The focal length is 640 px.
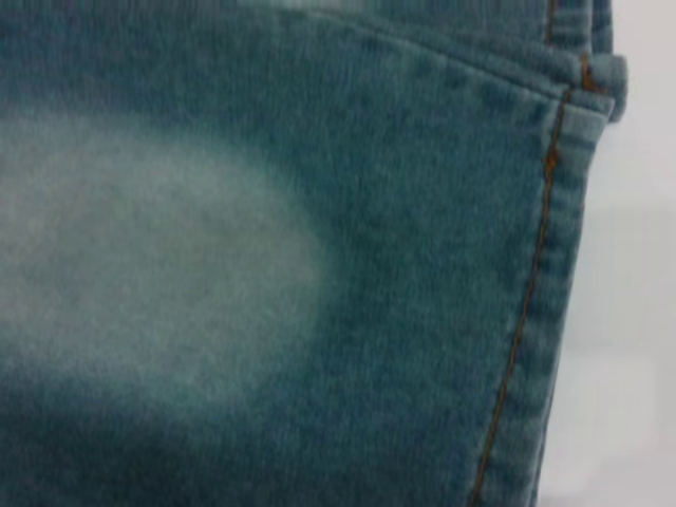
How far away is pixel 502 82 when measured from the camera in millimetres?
219

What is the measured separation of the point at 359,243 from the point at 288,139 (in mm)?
46

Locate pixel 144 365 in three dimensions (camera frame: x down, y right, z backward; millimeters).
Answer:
(37, -67, -215)

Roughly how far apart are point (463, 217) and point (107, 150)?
0.430ft

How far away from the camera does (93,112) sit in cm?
23.7

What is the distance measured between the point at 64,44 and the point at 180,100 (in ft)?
0.155

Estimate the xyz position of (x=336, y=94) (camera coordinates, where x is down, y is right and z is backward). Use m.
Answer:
(-0.057, -0.003, -0.228)

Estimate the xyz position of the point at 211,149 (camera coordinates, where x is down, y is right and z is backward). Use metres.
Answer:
(-0.039, -0.049, -0.234)

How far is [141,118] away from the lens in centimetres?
23.6

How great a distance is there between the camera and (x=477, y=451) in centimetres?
20.2

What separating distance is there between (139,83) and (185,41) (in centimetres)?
2.3

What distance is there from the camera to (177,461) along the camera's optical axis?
20.6cm

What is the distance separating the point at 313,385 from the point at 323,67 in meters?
0.111

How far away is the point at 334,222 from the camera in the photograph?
227 millimetres

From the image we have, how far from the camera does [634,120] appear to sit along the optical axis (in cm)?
24.1

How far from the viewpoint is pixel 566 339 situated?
21.7cm

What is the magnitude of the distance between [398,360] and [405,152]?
74mm

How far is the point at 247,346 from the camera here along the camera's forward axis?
216mm
